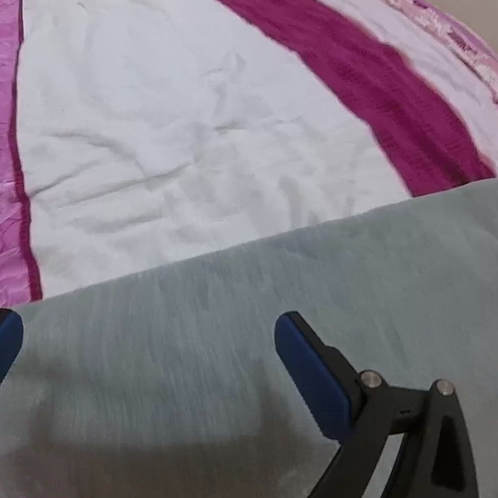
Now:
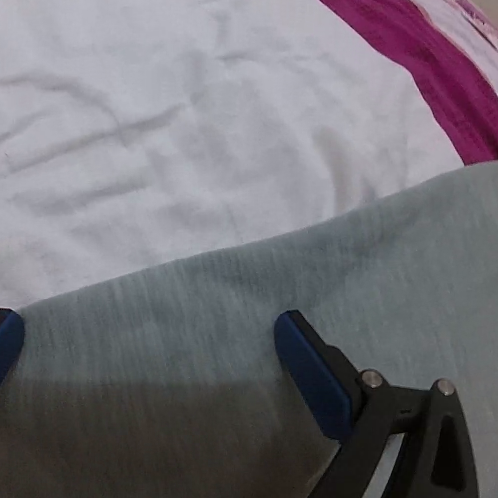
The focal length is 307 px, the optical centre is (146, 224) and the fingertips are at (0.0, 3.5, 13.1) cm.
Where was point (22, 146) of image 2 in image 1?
[79, 185]
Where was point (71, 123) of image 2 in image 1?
[113, 172]
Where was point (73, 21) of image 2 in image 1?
[111, 86]
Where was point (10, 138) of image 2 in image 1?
[70, 178]
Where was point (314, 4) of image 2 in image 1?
[299, 69]
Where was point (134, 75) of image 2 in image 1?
[156, 139]
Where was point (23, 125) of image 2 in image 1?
[79, 170]
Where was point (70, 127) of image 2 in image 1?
[112, 174]
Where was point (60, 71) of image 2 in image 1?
[104, 131]
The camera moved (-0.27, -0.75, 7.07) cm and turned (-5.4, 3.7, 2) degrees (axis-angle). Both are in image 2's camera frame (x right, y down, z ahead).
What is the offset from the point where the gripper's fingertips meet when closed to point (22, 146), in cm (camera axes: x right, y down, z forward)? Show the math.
In image 1: (79, 185)
Lens distortion: too large to triangulate
Depth ~ 13.8 cm
Right of the camera ~ -6.0 cm
Down from the camera ~ -3.8 cm
Offset = (right, down, depth) - fingertips = (-6.0, -3.8, 13.8) - (0.0, 3.5, 13.1) = (-6.0, -7.3, 0.7) cm
Would closing now pinch that exact spot? no
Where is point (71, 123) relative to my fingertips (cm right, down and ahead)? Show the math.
In image 1: (113, 172)
Lens distortion: too large to triangulate
Depth ~ 13.9 cm
Right of the camera ~ -3.6 cm
Down from the camera ~ -4.9 cm
Offset = (right, down, depth) - fingertips = (-3.6, -4.9, 13.9) - (0.0, 3.5, 13.1) = (-3.6, -8.4, 0.8) cm
Would closing now pinch that exact spot? no
